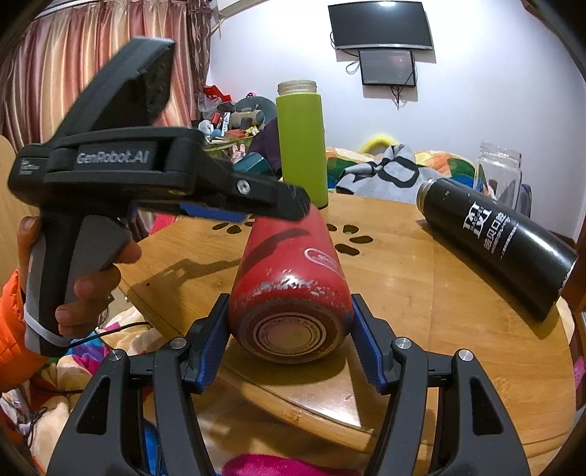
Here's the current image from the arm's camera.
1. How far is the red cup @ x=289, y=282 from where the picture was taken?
I'd say 89 mm.
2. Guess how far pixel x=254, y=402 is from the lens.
96 mm or so.
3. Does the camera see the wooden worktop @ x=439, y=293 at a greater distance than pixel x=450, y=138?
no
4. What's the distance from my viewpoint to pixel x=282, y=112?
It's 261 mm away.
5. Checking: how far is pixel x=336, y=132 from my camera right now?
Looks like 1672 mm.
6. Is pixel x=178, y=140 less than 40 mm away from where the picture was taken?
no
